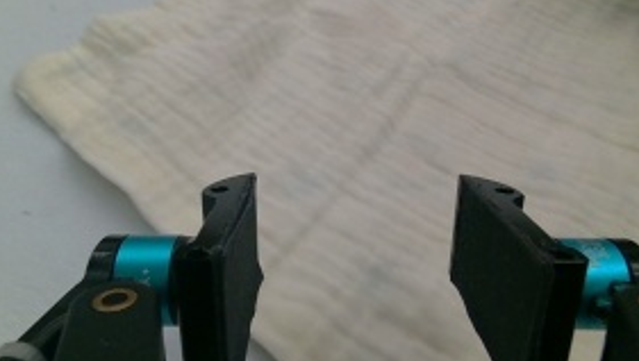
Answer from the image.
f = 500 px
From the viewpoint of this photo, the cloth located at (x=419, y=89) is 23.3 cm away.
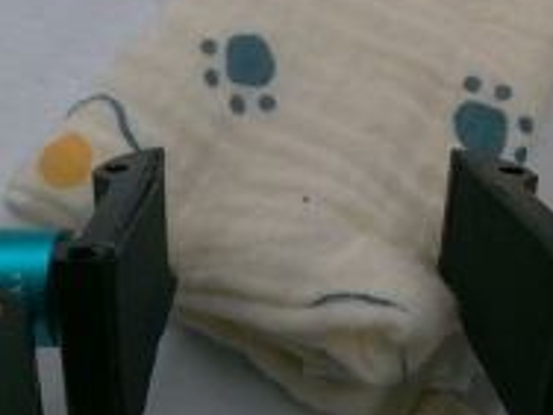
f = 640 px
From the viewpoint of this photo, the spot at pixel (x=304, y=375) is 9.6 cm away.
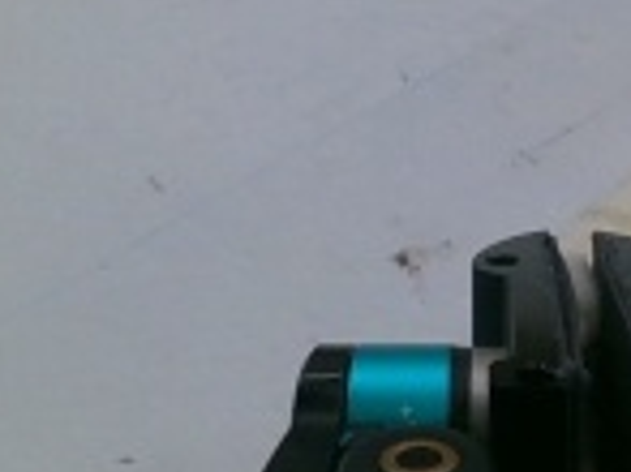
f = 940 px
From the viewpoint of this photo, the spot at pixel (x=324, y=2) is 25.4 cm away.
